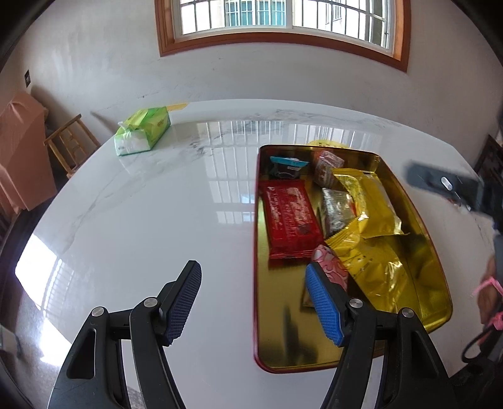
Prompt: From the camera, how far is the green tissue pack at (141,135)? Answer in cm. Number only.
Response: 32.1

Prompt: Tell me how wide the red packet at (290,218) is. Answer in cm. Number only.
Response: 5.5

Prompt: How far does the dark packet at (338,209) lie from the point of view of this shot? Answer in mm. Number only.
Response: 187

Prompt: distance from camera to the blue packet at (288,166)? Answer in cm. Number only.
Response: 22.6

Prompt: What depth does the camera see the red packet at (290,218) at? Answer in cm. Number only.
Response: 19.9

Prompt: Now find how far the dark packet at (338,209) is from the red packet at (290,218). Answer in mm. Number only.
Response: 52

